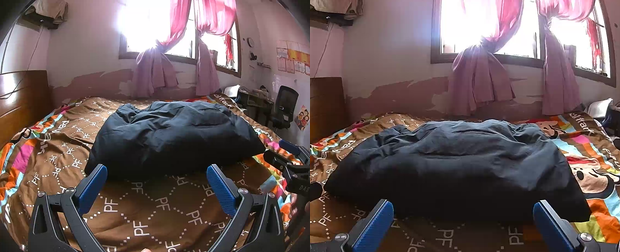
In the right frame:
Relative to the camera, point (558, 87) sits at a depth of 114 cm.
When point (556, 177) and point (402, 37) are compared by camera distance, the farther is point (402, 37).
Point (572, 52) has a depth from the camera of 115 cm.
